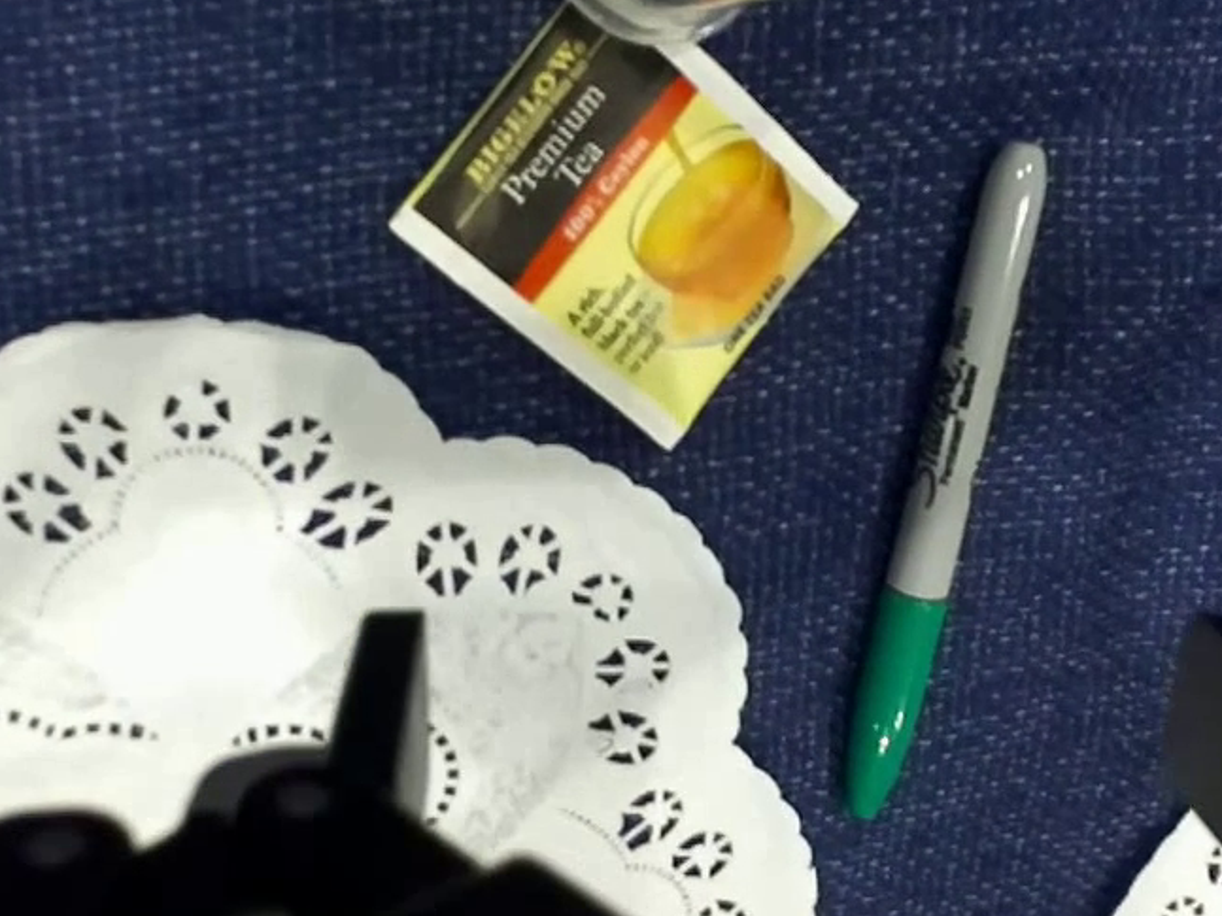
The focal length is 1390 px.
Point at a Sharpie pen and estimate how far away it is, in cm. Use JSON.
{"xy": [952, 456], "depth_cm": 25.2}
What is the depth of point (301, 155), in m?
0.225
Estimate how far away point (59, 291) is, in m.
0.225
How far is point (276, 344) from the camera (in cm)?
23.0
